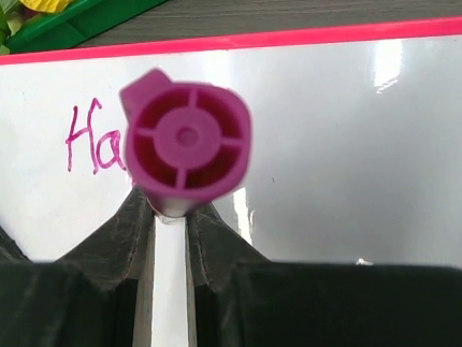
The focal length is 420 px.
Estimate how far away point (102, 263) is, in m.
0.08
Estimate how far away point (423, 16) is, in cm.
31.9
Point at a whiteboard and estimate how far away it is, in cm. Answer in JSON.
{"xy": [386, 154], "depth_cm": 14.4}
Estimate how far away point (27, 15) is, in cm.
52.1
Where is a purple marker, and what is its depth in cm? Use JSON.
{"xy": [188, 143], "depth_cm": 5.3}
